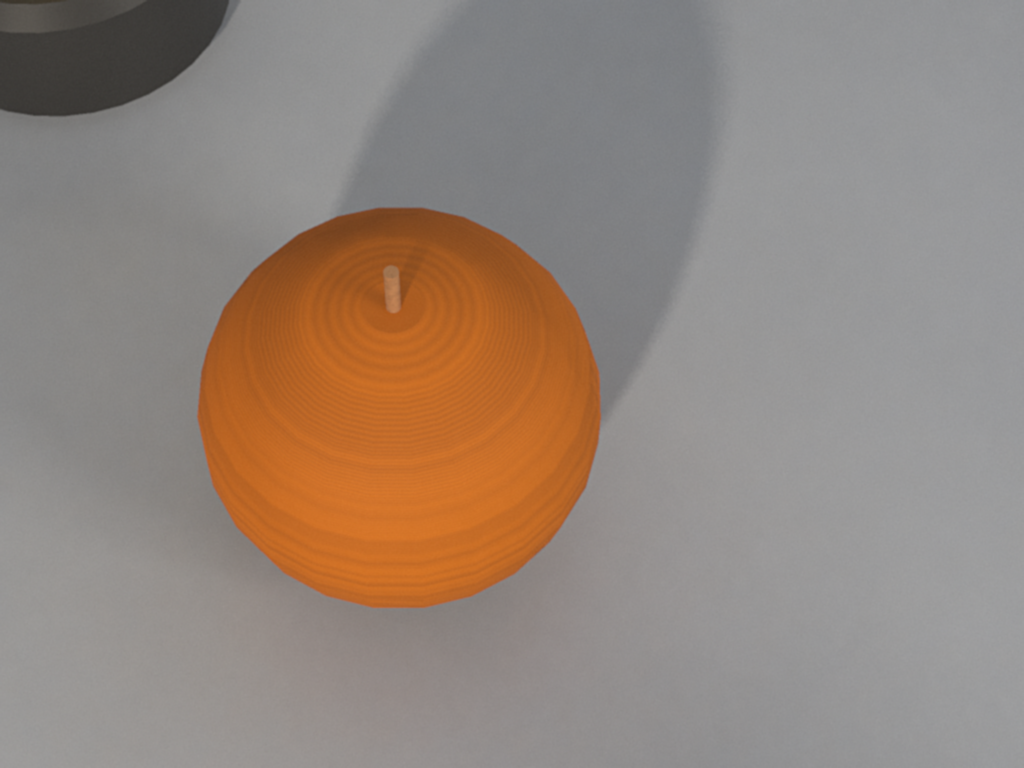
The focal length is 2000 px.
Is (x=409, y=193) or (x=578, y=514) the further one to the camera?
(x=409, y=193)

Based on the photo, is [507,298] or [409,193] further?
[409,193]

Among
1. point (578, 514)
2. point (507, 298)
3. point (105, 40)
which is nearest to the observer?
point (507, 298)

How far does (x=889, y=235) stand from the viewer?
0.42 m

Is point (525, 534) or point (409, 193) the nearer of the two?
point (525, 534)

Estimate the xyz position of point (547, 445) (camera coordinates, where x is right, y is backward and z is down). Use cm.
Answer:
(0.6, -33.5, 1.0)

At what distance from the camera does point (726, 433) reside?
0.40 meters

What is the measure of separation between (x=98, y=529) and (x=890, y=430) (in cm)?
15.5

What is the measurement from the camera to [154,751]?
36.0cm

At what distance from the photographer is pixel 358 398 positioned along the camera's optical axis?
325 mm

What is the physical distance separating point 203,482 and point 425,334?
80mm

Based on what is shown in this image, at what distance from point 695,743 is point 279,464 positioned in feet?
0.31

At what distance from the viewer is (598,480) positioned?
389mm

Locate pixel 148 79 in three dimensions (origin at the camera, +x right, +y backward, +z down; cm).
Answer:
(-7.8, -42.8, -6.5)

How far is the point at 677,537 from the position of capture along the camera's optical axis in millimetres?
383

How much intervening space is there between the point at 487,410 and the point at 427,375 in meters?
0.01

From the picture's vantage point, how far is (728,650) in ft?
1.22

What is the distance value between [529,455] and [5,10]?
0.506ft

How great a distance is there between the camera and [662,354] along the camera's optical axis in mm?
404

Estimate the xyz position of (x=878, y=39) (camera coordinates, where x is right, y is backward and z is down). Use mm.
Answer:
(82, -447, -77)

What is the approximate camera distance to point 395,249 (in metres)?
0.34

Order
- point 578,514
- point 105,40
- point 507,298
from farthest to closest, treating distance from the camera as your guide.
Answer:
point 105,40 → point 578,514 → point 507,298

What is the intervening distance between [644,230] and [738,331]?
31 mm
